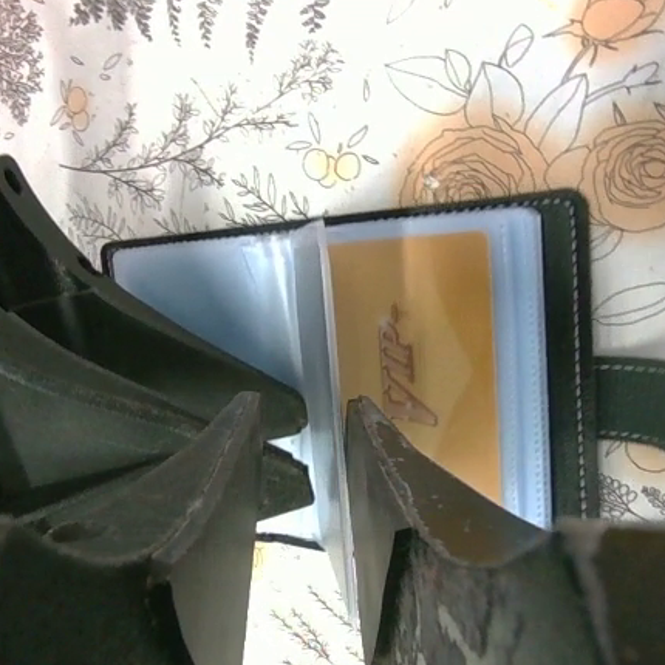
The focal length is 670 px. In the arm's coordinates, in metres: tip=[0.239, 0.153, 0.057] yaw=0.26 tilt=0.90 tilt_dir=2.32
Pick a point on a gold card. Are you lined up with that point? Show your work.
Gold card: pixel (412, 282)
Where the gripper would land, going straight down: (385, 377)
Offset right in the image ≈ 0.007 m
Offset up in the image ≈ 0.027 m
Image right, in the arm's axes = (cos(yaw), sin(yaw)) = (cos(0.26), sin(0.26)) = (0.966, 0.257)
Image up, in the arm's axes = (-sin(yaw), cos(yaw)) = (-0.257, 0.966)
Move = offset right × image right + offset up × image up = 0.007 × (0.966, 0.257) + 0.027 × (-0.257, 0.966) = (0.000, 0.028) m
New position = tip + move = (0.239, 0.153) + (0.000, 0.028) = (0.239, 0.181) m
Distance to move = √(0.000² + 0.028²) = 0.028 m
Lined up (within 0.02 m)? 0.028 ≥ 0.02, so no
